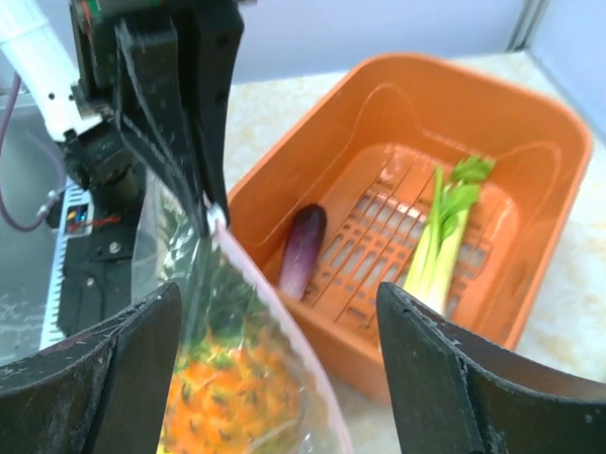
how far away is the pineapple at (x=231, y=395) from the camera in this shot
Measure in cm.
approx. 26.1 cm
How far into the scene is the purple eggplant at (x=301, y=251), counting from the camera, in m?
approx. 0.510 m
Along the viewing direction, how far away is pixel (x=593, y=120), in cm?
approx. 74.9 cm
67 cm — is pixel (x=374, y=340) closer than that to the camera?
yes
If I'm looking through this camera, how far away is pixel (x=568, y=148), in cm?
approx. 49.3 cm
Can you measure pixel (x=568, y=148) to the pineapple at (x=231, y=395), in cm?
approx. 45.3 cm
